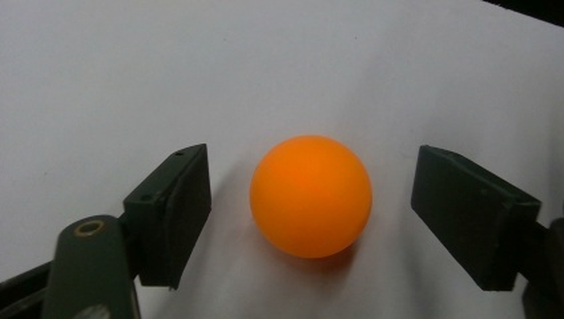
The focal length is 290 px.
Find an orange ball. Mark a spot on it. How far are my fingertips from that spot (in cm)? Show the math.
Where the fingertips would meet: at (307, 164), depth ≈ 11.2 cm
Orange ball: at (310, 182), depth ≈ 8.1 cm
Ahead = object depth - fingertip depth = 8.1 - 11.2 = -3.1 cm
Right of the fingertips ≈ -0.2 cm
Down from the fingertips ≈ 0.5 cm
Total distance = √(ahead² + right² + down²) = √((-3.1)² + (-0.2)² + 0.5²) = 3.1 cm
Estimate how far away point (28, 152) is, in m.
0.114
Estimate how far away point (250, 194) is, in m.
0.091
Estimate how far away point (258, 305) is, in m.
0.096
